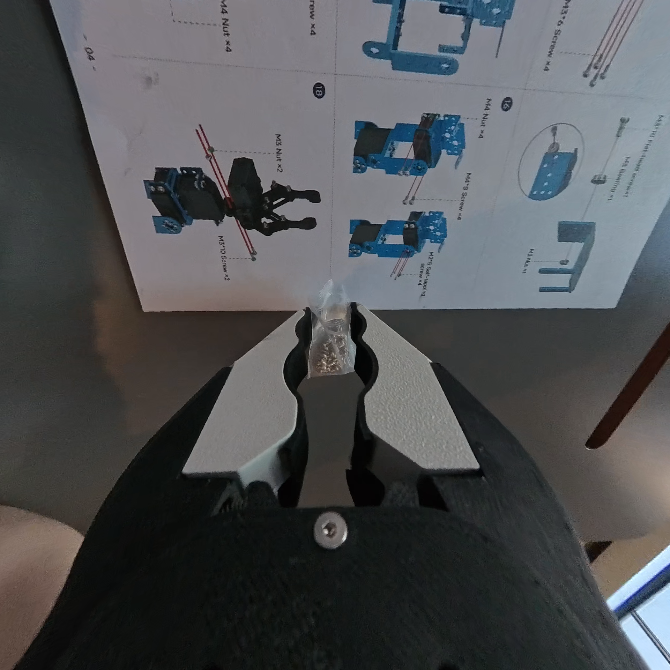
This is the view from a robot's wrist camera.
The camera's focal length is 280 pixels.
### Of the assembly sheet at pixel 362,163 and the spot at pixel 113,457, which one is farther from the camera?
The spot at pixel 113,457 is the more distant one.

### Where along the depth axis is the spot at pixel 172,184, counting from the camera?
Approximately 129 mm.

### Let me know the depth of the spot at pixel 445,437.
71 mm or so.

